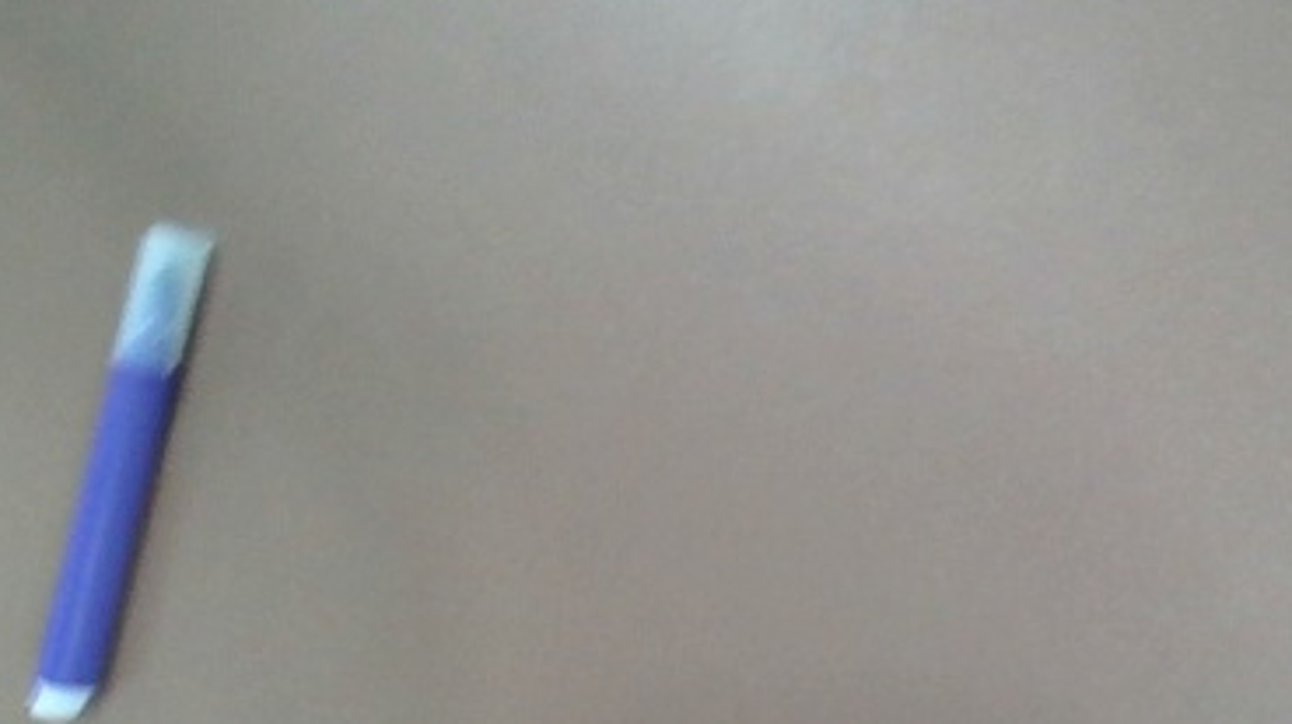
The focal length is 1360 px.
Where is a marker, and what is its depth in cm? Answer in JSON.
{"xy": [173, 253], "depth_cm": 35.0}
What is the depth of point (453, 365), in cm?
35.4
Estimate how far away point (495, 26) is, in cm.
34.5
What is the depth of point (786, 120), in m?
0.342
